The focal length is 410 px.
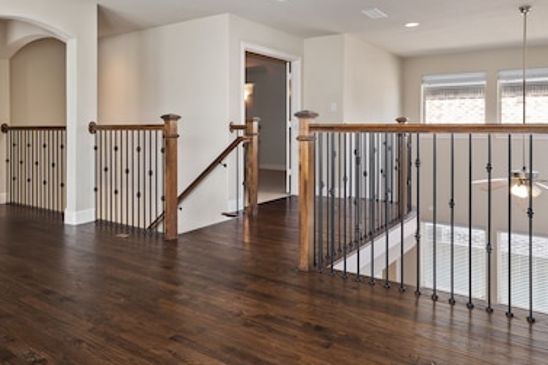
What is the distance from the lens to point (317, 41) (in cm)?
608

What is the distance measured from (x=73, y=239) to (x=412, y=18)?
178 inches

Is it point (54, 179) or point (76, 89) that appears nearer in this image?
point (76, 89)

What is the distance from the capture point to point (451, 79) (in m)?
7.23

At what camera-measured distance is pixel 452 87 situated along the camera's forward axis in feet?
23.8

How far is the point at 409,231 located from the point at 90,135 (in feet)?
12.8

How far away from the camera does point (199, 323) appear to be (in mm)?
2375

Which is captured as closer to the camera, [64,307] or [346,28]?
[64,307]

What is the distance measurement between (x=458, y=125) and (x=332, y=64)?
3956 millimetres

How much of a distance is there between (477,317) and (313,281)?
106 cm

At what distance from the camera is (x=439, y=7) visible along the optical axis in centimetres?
441

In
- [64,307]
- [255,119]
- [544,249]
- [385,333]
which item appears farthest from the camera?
[544,249]

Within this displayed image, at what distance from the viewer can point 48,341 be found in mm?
2234

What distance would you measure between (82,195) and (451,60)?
20.8 ft

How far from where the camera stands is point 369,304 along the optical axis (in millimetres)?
2538

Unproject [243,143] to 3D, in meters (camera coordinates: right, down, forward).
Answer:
(-0.34, -0.48, 4.88)

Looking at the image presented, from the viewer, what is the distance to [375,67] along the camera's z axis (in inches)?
265

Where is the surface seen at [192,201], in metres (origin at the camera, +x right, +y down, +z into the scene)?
(-1.02, 0.21, 5.46)

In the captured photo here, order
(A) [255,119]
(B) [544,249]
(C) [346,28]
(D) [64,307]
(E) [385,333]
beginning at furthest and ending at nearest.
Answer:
(B) [544,249] → (C) [346,28] → (A) [255,119] → (D) [64,307] → (E) [385,333]

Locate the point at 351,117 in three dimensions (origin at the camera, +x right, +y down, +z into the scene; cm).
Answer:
(119, -101, 612)

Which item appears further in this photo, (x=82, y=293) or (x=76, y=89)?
(x=76, y=89)

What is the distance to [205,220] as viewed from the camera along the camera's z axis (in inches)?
213

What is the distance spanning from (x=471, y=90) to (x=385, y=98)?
157 centimetres
